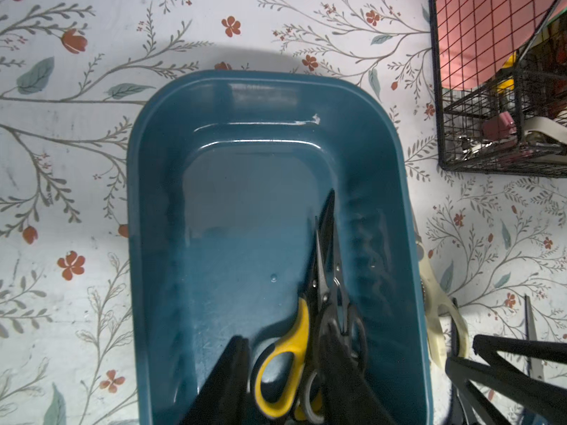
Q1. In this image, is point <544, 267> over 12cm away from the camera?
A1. Yes

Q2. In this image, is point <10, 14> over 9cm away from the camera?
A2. Yes

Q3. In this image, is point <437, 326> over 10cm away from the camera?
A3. Yes

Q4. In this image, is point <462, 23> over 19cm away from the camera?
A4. Yes

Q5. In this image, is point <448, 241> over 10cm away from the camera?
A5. Yes

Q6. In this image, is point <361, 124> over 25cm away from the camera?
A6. No

